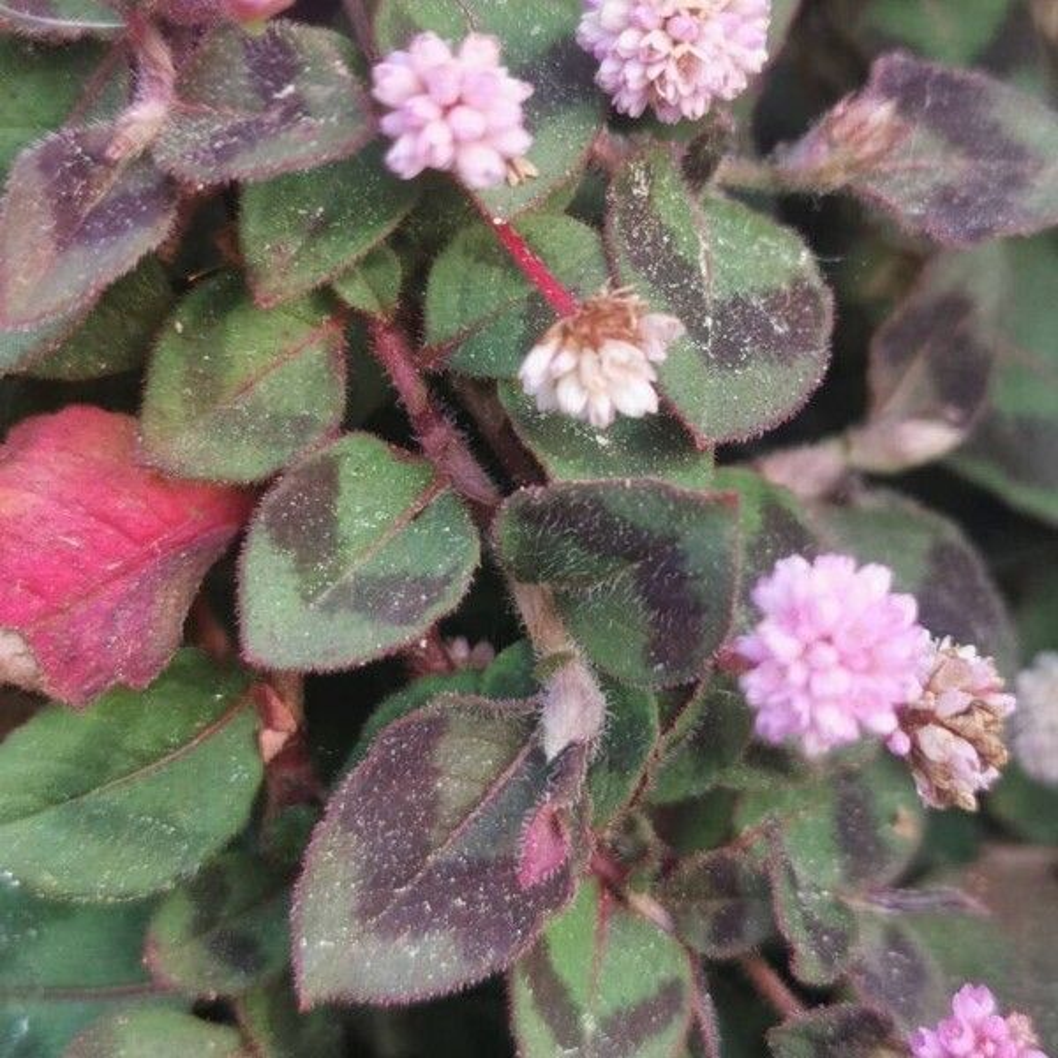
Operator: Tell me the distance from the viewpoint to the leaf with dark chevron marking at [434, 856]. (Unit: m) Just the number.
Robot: 0.118
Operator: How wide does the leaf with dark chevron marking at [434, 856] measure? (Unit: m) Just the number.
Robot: 0.012
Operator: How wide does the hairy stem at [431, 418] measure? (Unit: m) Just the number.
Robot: 0.002
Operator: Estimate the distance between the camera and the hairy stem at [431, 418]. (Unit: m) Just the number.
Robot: 0.127
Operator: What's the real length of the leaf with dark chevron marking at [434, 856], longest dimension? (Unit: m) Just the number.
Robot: 0.017
